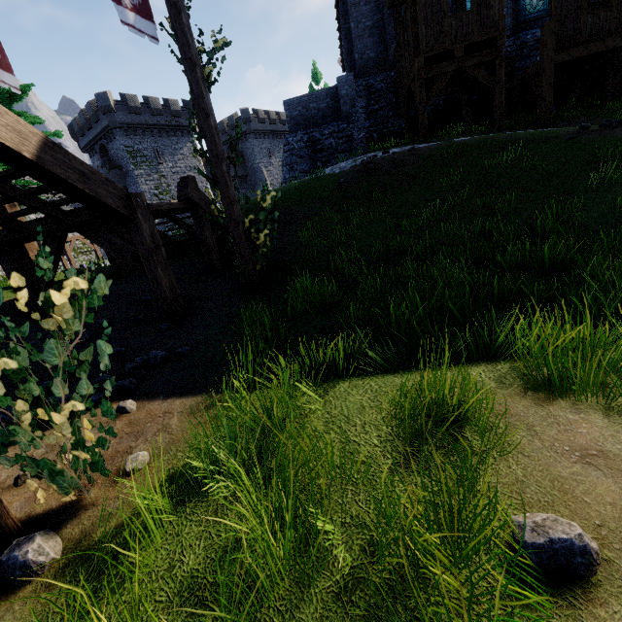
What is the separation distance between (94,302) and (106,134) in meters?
44.3

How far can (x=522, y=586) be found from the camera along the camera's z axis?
127cm

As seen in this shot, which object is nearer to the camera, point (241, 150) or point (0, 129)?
point (0, 129)

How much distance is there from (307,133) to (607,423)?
2024cm

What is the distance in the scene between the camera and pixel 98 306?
7414 millimetres

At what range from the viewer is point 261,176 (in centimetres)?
5028

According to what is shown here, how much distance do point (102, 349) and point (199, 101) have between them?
6.23 metres

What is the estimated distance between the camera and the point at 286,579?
1.59 metres

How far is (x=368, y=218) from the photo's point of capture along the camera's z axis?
379 inches

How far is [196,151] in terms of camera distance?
6922 mm

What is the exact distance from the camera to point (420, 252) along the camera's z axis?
6.87 metres

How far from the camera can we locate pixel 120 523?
2.13m

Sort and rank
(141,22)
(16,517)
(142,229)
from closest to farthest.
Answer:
(16,517)
(142,229)
(141,22)

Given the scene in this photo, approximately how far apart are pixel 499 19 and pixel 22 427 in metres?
17.4

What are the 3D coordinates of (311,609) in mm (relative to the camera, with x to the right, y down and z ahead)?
(2, 1393, 1449)

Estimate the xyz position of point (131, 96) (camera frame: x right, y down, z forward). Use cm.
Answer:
(-1973, -2358, 3422)

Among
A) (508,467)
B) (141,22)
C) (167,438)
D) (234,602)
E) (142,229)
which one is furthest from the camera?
(141,22)

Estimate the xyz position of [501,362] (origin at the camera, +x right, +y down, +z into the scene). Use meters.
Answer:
(1.81, 0.48, 2.94)

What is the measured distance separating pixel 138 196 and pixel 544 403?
6748 mm

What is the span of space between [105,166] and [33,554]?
42.7 m

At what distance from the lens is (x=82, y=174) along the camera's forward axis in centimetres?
483

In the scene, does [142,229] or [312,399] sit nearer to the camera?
[312,399]

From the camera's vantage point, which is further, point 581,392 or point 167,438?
point 167,438
